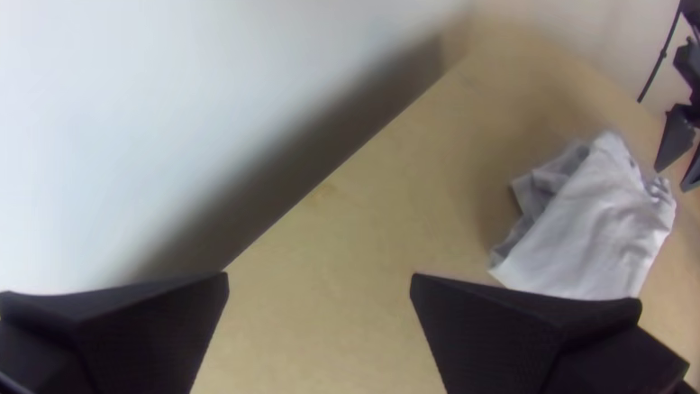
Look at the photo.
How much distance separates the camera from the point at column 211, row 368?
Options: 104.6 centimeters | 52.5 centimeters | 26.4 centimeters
26.4 centimeters
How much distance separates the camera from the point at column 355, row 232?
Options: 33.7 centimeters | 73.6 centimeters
33.7 centimeters
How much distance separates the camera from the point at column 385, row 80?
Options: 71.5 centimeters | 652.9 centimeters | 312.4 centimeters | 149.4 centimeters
71.5 centimeters
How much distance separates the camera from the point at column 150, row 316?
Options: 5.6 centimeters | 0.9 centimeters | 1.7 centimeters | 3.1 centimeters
5.6 centimeters
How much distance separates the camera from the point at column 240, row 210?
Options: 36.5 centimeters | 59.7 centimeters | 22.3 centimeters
59.7 centimeters
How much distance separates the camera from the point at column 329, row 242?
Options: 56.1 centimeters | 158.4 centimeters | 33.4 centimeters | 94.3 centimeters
33.4 centimeters
